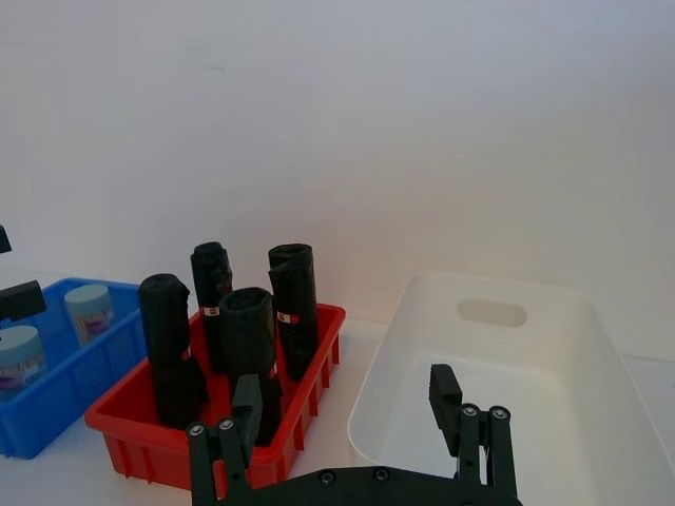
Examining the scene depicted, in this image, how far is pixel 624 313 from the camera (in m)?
0.52

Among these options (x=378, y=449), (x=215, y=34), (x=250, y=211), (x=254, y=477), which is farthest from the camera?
(x=250, y=211)

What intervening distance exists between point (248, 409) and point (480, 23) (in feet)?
1.52

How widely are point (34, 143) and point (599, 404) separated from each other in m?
0.84

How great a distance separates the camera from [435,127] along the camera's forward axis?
0.50 meters

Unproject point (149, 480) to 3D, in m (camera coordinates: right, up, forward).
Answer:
(-0.165, -0.201, 0.363)

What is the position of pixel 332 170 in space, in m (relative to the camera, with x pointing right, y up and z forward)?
(-0.005, 0.111, 0.552)

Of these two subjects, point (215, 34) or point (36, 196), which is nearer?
point (215, 34)

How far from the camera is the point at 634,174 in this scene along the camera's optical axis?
45.5 cm

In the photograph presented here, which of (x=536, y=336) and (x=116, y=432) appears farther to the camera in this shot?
(x=536, y=336)

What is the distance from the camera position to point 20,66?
24.52 inches

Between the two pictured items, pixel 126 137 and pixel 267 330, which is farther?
pixel 126 137

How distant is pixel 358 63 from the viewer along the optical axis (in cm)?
49.5

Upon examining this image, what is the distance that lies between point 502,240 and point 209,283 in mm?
359

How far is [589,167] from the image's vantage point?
46.5 centimetres

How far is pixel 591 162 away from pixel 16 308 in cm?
53.8

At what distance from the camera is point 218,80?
1.808 ft

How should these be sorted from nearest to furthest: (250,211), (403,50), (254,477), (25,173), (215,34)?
(254,477) → (403,50) → (215,34) → (250,211) → (25,173)

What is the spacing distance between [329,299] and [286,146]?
0.23 meters

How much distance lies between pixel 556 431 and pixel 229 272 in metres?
0.38

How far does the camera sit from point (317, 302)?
0.64 meters

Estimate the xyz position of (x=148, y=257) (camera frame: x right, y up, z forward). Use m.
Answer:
(-0.317, -0.007, 0.698)

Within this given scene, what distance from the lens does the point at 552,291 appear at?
45.8 centimetres
